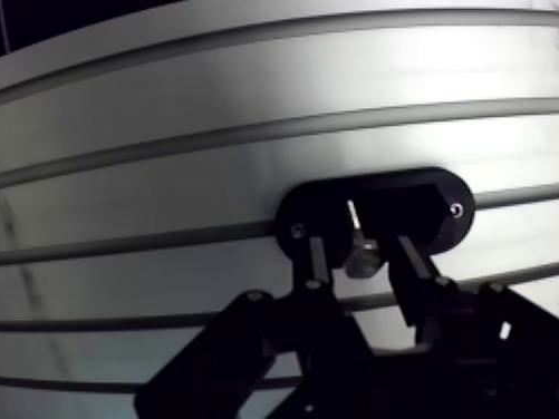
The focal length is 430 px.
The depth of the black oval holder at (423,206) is 20.2 centimetres.
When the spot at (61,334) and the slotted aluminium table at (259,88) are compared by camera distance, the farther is the spot at (61,334).
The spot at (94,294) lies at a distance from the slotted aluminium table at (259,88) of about 15.4 centimetres.
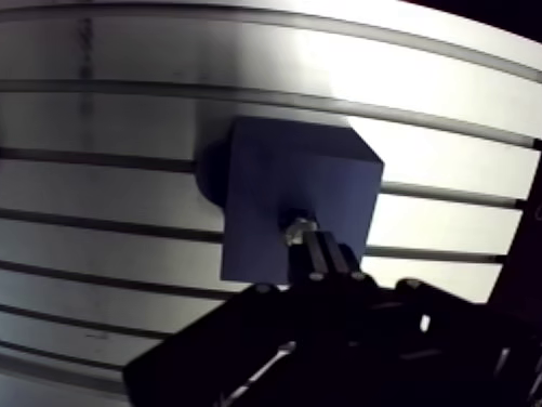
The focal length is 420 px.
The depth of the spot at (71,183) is 26.6 centimetres.
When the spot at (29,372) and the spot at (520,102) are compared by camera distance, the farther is the spot at (29,372).
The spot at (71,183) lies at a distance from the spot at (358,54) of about 20.9 centimetres.
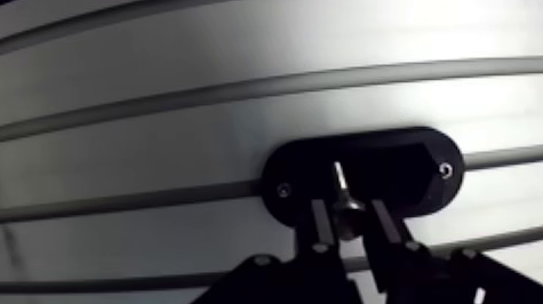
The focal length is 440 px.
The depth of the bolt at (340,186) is 18.9 centimetres.
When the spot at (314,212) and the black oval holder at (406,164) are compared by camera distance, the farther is the black oval holder at (406,164).
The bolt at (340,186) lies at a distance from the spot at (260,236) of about 6.1 centimetres.
